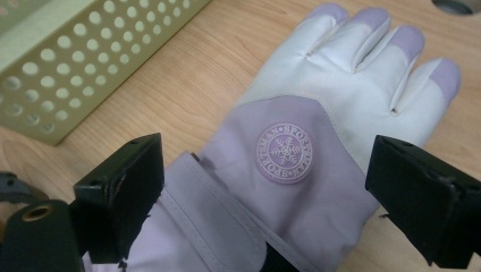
Operator: Find the distance between the round snowflake badge and the camera.
Robot: Around 11.9 centimetres.
Operator: In this image, is the round snowflake badge narrower than 4.2 centimetres? Answer yes or no.
Robot: Yes
